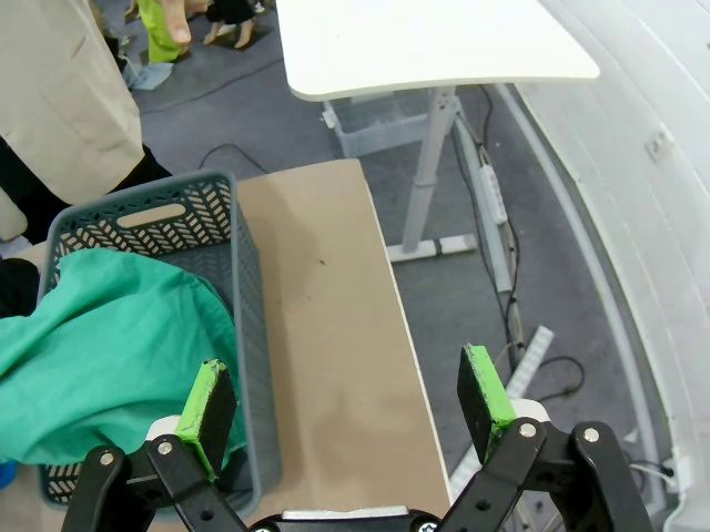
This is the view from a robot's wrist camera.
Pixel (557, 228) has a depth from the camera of 150.1cm.
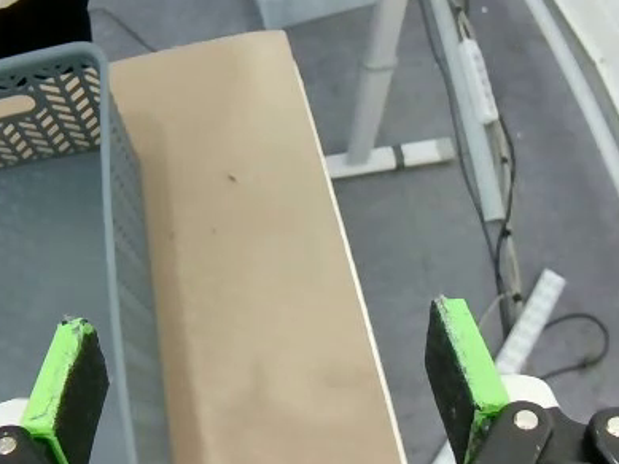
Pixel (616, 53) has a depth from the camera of 140.3cm.
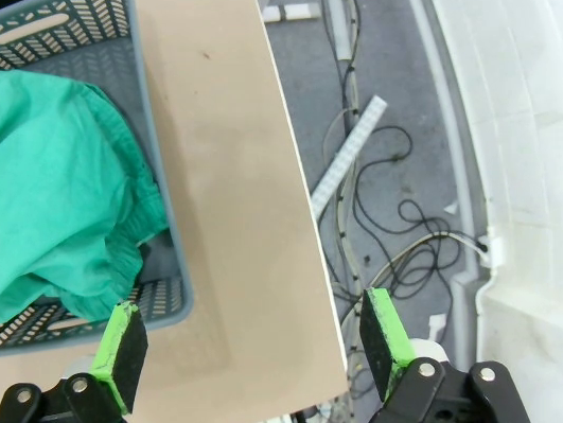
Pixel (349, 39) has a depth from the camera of 138.3cm.
